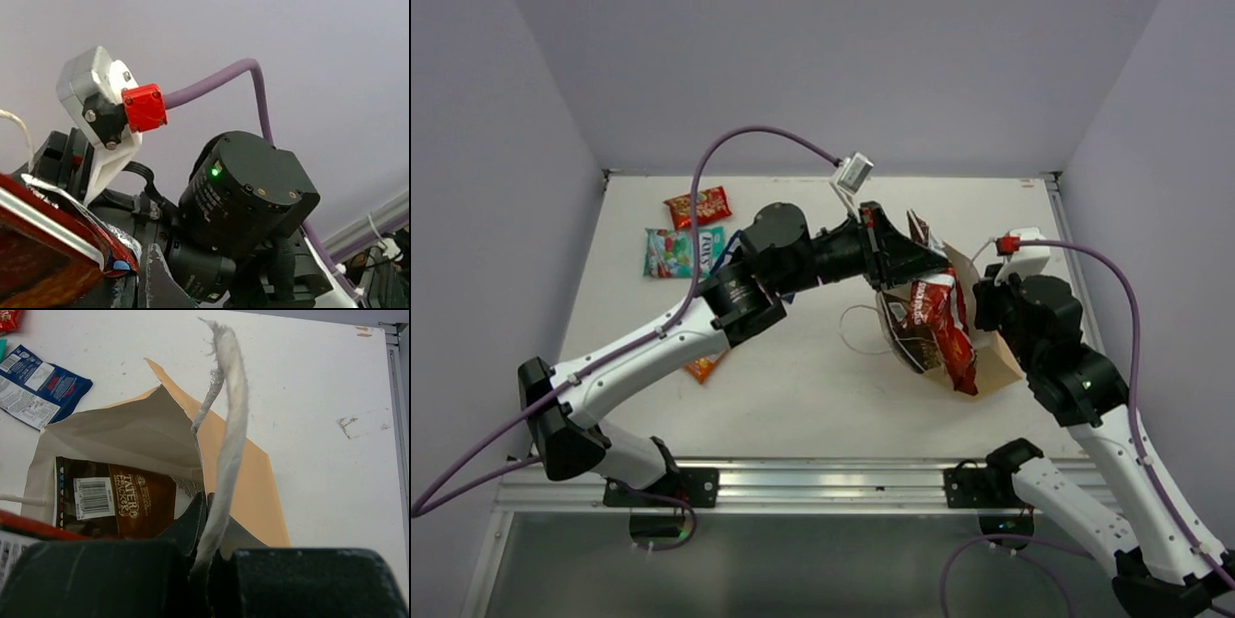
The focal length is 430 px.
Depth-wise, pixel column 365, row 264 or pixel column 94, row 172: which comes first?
pixel column 94, row 172
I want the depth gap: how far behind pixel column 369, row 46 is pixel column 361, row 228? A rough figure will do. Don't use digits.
one hundred twenty-four millimetres
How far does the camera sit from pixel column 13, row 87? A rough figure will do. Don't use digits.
six hundred six millimetres
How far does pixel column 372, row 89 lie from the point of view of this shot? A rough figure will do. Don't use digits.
six hundred four millimetres
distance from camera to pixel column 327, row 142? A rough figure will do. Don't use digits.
six hundred forty-three millimetres
